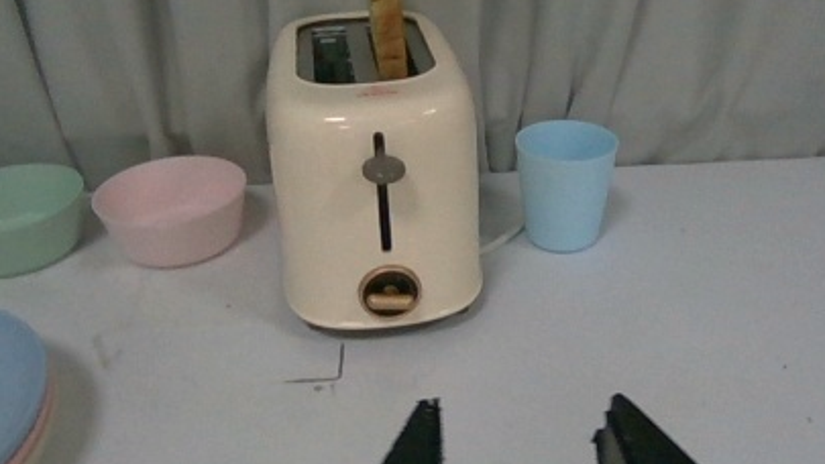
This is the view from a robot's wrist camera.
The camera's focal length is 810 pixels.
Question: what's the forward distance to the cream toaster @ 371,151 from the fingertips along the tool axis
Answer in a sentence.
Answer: Along where the gripper points, the separation between its tips and the cream toaster @ 371,151 is 13.9 inches.

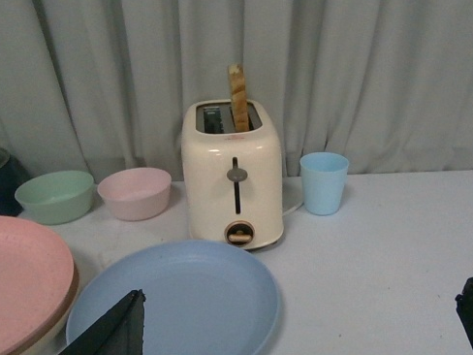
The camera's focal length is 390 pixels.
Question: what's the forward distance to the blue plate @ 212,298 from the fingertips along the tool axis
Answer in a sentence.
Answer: Along where the gripper points, the separation between its tips and the blue plate @ 212,298 is 10.8 inches.

